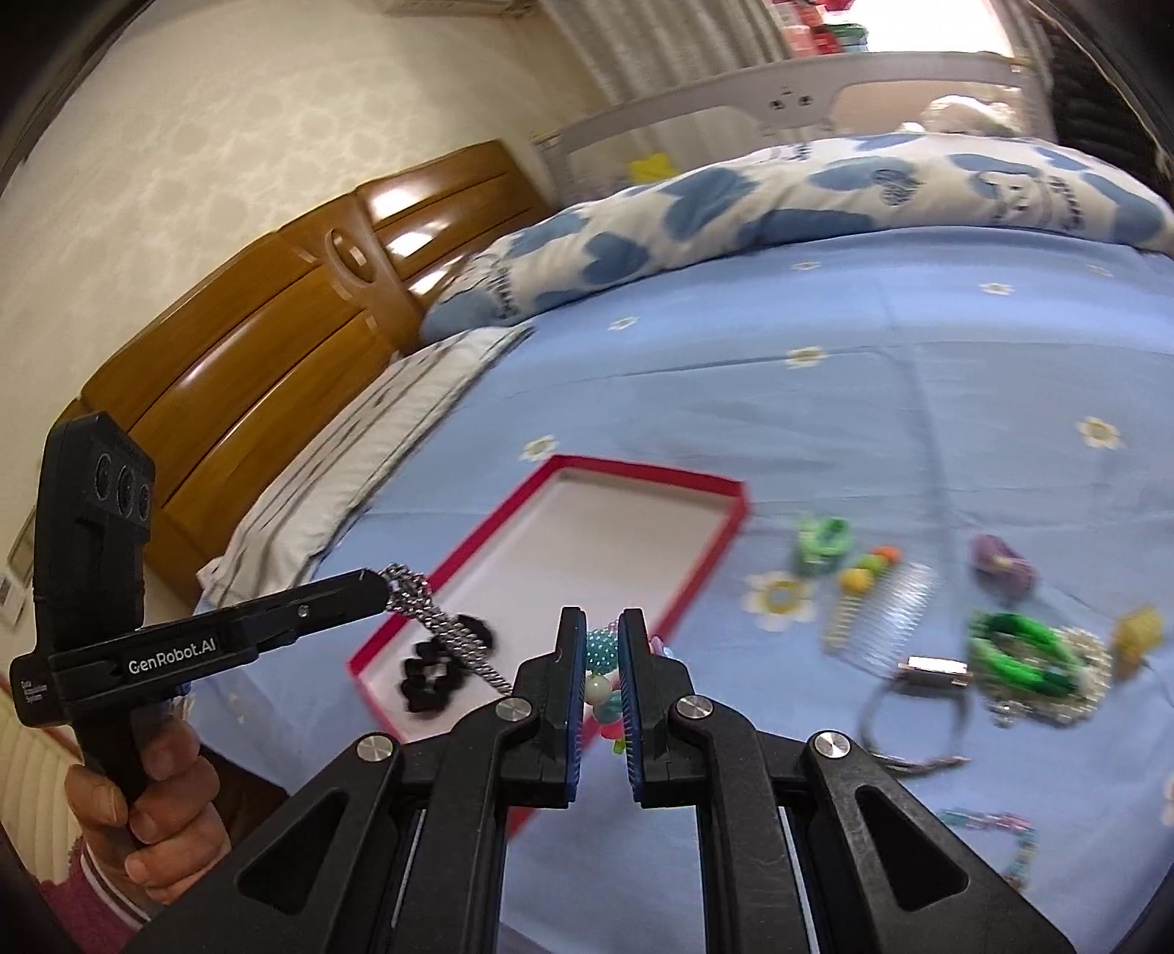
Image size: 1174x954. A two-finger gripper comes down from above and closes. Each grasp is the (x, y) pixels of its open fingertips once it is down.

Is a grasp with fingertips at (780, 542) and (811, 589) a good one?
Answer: No

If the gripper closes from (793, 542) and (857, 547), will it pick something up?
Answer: Yes

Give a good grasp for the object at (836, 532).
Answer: [[788, 539], [862, 548]]

